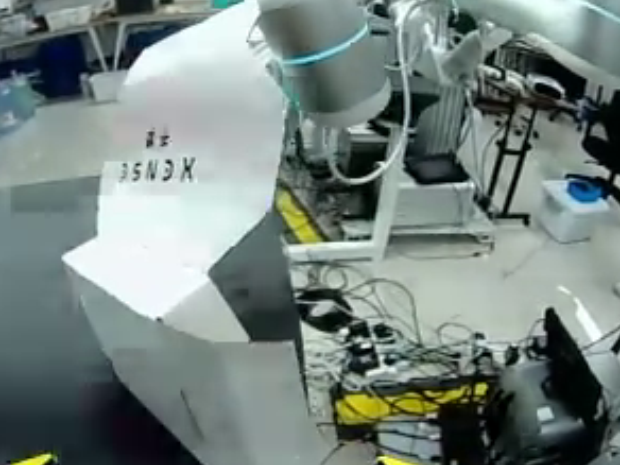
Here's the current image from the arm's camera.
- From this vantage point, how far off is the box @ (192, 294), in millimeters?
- 230 mm
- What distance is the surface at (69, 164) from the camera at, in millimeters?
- 2574 mm
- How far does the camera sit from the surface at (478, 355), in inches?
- 57.2 in
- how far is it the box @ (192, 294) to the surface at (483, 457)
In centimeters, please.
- 110.2 cm
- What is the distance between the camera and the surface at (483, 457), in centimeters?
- 102.3 cm
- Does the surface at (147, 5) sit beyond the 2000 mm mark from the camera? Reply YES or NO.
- YES
